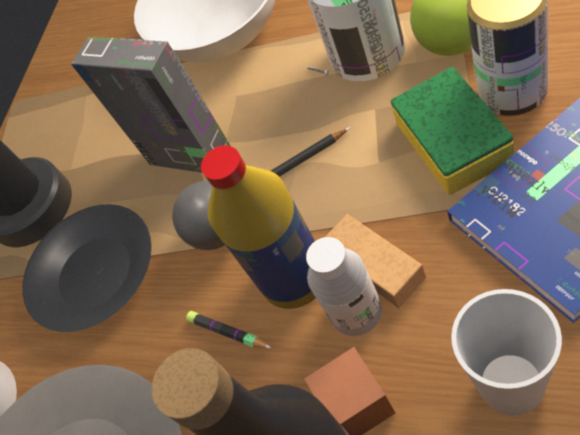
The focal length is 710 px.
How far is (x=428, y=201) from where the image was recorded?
65.9cm

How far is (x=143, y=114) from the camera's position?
69.3 cm

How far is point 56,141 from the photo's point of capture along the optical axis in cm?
85.7

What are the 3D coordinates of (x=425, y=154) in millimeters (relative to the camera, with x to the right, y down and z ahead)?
(125, -59, 658)

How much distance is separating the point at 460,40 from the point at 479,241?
209 millimetres

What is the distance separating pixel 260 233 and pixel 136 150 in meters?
0.321

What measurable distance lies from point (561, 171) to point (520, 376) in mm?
185

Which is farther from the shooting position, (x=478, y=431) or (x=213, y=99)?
(x=213, y=99)

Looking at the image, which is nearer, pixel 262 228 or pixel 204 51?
pixel 262 228

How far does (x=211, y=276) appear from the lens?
0.689 meters

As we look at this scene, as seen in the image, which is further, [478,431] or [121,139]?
[121,139]

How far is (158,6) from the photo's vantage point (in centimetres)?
87.7

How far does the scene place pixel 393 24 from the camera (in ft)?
2.341

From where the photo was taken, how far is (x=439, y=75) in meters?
0.686

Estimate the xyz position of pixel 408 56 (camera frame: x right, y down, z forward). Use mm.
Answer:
(127, -172, 761)

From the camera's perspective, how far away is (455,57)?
740 mm

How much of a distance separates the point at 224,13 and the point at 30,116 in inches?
10.90
